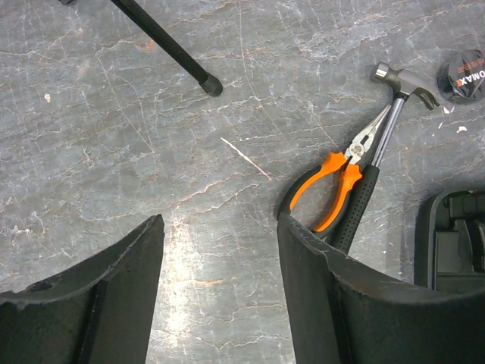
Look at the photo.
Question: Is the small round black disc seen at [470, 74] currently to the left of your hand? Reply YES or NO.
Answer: NO

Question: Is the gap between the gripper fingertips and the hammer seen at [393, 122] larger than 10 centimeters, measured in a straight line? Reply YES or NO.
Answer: YES

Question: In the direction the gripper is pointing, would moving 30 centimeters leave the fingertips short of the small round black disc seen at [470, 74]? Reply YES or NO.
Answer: NO

